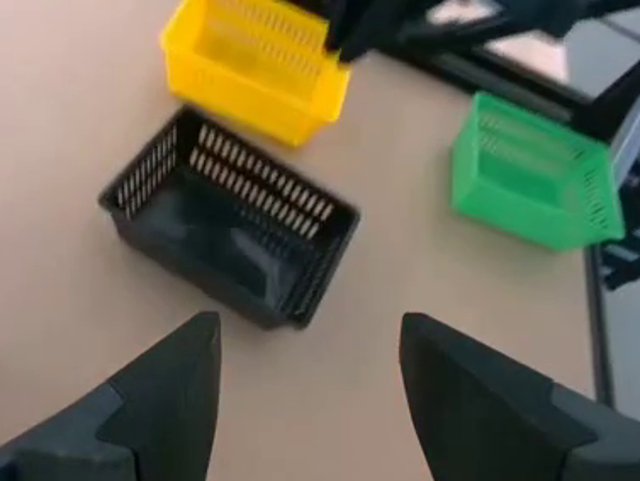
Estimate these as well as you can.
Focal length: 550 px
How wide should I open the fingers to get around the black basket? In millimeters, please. 111
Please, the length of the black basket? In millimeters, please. 161
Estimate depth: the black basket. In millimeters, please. 438
